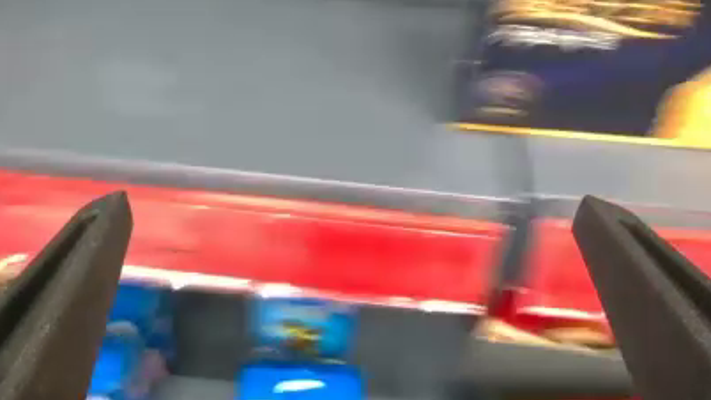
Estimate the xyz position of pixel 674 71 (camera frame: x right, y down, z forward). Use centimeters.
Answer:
(12.1, -4.8, 23.0)

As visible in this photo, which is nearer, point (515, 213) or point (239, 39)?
point (515, 213)

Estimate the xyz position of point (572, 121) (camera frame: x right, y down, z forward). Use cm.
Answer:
(9.0, -3.3, 24.9)

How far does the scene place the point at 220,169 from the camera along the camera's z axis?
8.92 inches

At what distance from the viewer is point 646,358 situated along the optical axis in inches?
3.91

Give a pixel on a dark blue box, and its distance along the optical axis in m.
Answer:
(672,27), 0.217 m

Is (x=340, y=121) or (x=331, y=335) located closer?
(x=340, y=121)

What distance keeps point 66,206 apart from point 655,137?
24.6 centimetres

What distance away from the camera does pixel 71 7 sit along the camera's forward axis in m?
0.30

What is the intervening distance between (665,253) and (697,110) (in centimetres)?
16.7

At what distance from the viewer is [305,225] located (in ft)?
0.75

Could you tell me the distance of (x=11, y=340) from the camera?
0.263 feet

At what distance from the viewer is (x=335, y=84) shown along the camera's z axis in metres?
0.27

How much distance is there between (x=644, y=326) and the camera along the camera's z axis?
0.329 ft

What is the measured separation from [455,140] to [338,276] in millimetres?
77

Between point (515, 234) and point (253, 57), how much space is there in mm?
149

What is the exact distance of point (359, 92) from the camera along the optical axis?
27.0 centimetres

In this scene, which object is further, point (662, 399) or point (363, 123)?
point (363, 123)
